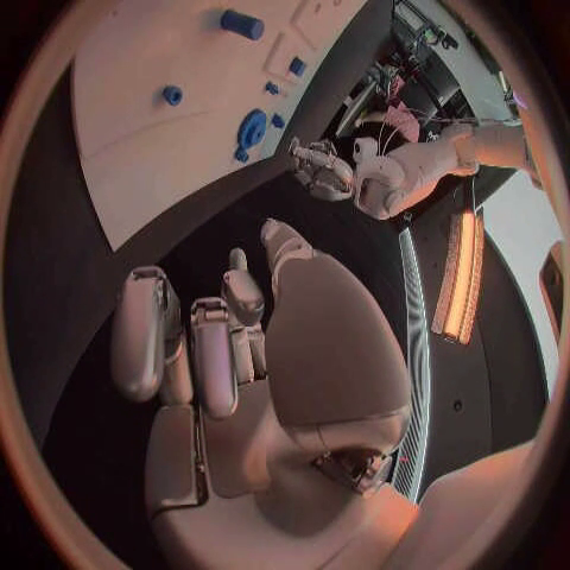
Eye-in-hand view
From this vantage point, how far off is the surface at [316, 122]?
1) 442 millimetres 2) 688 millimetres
1)
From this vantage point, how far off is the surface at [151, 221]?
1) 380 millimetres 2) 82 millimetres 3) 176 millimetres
3)
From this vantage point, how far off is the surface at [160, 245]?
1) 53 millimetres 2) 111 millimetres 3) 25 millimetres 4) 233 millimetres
4)
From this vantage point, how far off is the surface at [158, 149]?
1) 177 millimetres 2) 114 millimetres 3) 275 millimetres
2)
